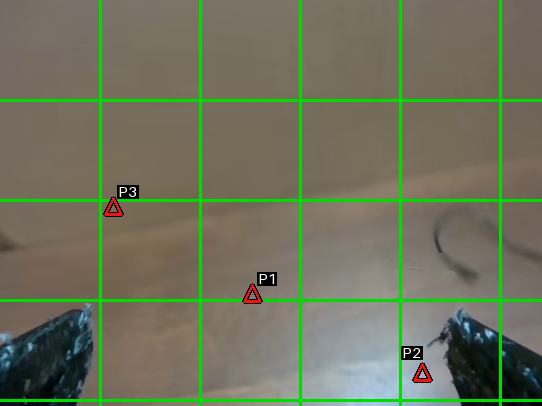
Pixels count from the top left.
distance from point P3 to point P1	352 millimetres
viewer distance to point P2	574 millimetres
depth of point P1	699 millimetres
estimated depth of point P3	783 millimetres
